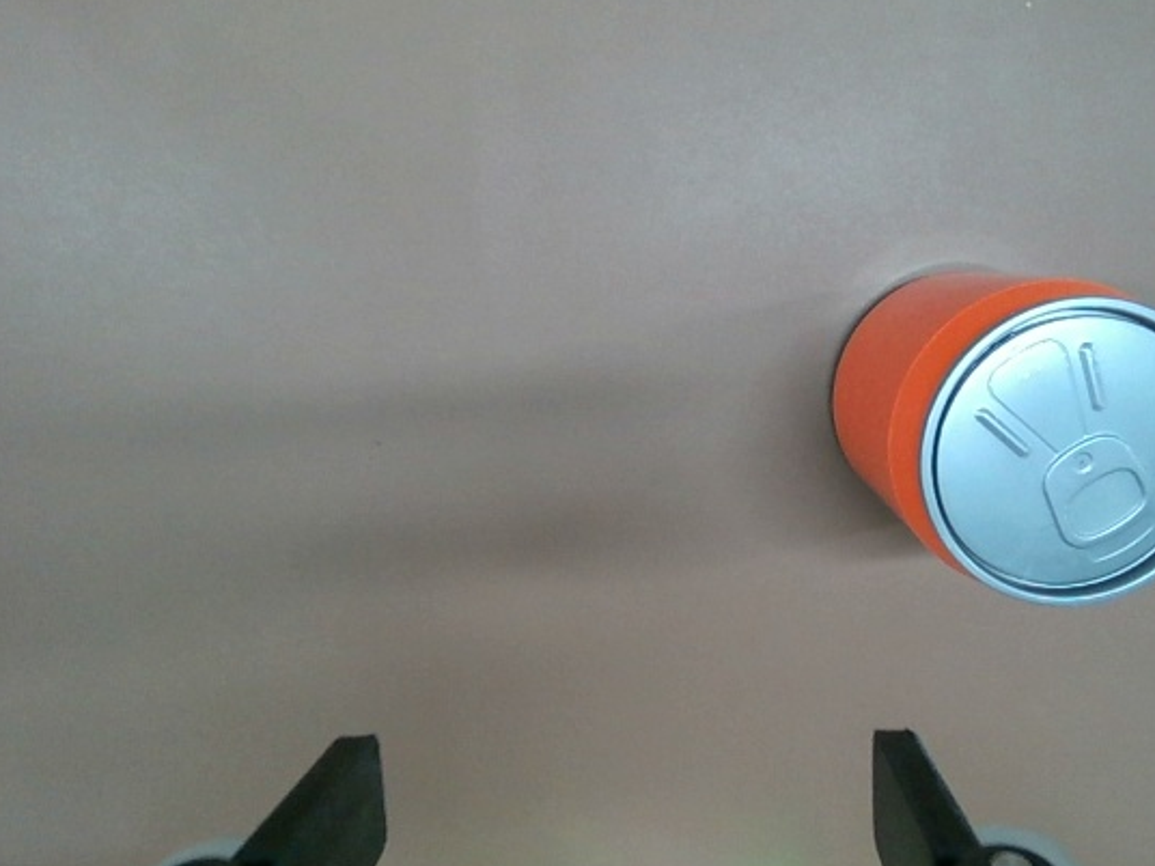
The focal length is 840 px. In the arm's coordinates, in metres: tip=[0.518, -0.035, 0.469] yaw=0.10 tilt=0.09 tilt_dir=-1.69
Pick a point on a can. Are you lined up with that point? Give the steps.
Can: pixel (1035, 421)
Where the gripper would land: (675, 392)
Offset right in the picture ≈ 0.188 m
Offset up in the picture ≈ 0.012 m (measured parallel to the ground, though from here the point appears below the landing spot)
Picture right, in the arm's axes = (cos(yaw), sin(yaw)) = (cos(0.10), sin(0.10)) = (0.995, 0.100)
Picture up, in the arm's axes = (-sin(yaw), cos(yaw)) = (-0.100, 0.995)
Move = offset right * picture right + offset up * picture up = 0.188 * (0.995, 0.100) + 0.012 * (-0.100, 0.995) = (0.186, 0.031) m
New position = tip + move = (0.518, -0.035) + (0.186, 0.031) = (0.704, -0.004) m
Length of the move = sqrt(0.186^2 + 0.031^2) = 0.189 m
Lined up (within 0.02 m)? 0.189 >= 0.02, so no
